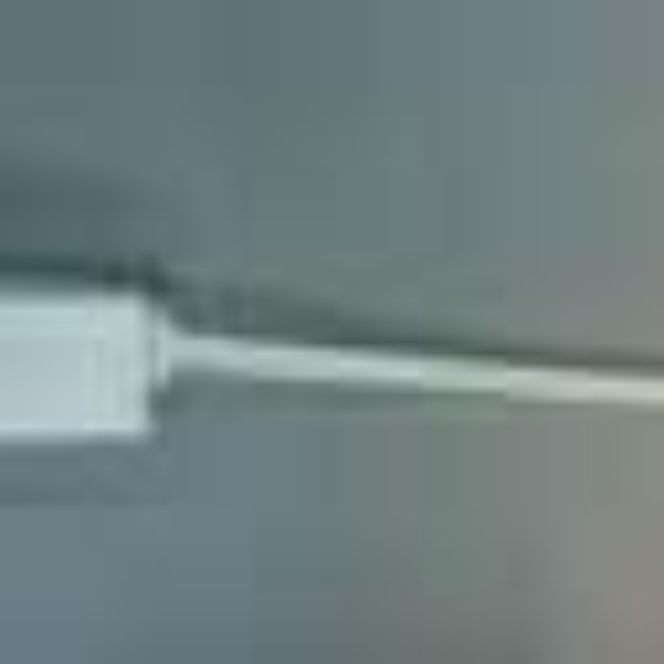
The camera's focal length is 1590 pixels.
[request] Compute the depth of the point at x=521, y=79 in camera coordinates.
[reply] About 31.6 cm.
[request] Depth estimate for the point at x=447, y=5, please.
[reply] It's 31.2 cm away.
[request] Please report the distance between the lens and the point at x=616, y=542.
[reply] 35.2 cm or so.
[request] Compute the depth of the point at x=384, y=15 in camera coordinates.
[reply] The point at x=384, y=15 sits about 31.3 cm away.
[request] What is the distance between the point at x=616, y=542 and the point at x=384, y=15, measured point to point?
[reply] It comes to 12.7 cm.
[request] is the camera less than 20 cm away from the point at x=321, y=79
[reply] no
